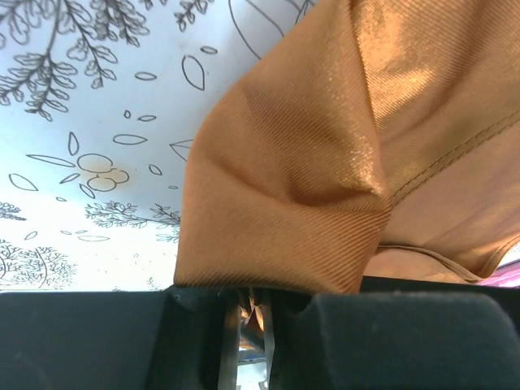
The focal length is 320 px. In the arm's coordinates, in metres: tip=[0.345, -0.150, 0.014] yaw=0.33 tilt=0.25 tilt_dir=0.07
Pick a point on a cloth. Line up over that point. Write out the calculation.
Cloth: at (369, 136)
Where the gripper would land: (250, 236)
Error right in the image ~ 0.025 m
Error up in the image ~ 0.077 m
Image right, in the arm's axes = (cos(yaw), sin(yaw)) = (cos(0.33), sin(0.33)) = (0.946, 0.324)
Image up, in the arm's axes = (-sin(yaw), cos(yaw)) = (-0.324, 0.946)
Move = error right * image right + error up * image up = 0.025 * (0.946, 0.324) + 0.077 * (-0.324, 0.946) = (-0.001, 0.081) m
New position = tip + move = (0.345, -0.150) + (-0.001, 0.081) = (0.344, -0.069) m
Length of the move = sqrt((-0.001)**2 + 0.081**2) = 0.081 m
Lined up to begin with (within 0.02 m)? 0.081 >= 0.02, so no
